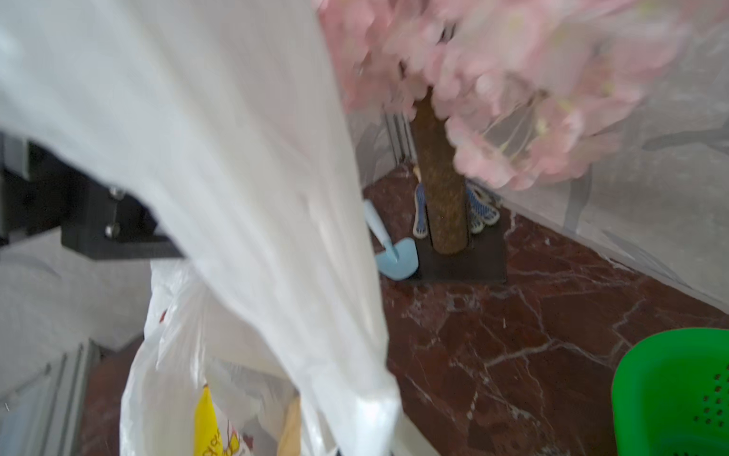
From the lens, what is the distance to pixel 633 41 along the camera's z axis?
5.01 inches

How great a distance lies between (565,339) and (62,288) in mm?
765

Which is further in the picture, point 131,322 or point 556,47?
point 131,322

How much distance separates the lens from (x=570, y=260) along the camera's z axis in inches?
16.48

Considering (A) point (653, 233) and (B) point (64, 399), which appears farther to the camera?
(B) point (64, 399)

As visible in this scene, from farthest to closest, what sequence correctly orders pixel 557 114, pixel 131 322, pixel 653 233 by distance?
pixel 131 322
pixel 653 233
pixel 557 114

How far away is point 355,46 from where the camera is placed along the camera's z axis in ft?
0.852

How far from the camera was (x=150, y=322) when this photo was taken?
6.97 inches

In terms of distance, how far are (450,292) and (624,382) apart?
225 mm

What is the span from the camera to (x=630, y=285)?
1.220ft

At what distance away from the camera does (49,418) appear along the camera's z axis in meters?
0.484

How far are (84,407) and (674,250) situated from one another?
2.759 ft

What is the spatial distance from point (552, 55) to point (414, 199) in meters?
0.486

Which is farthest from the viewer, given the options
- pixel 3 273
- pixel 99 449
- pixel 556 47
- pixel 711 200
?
pixel 3 273

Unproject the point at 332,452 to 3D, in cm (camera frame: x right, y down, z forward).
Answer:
(-1.3, 8.1, 11.9)

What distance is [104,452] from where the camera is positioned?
416mm

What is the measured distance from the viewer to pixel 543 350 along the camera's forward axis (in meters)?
0.347

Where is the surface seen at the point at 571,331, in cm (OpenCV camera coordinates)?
(23.0, 10.8, 35.3)

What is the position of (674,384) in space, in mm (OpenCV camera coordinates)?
(235, 110, 238)

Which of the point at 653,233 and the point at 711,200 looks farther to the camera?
the point at 653,233

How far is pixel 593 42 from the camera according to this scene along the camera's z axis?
12.9 cm

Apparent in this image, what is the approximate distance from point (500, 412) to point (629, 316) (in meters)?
0.176

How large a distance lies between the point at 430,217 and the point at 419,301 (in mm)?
110
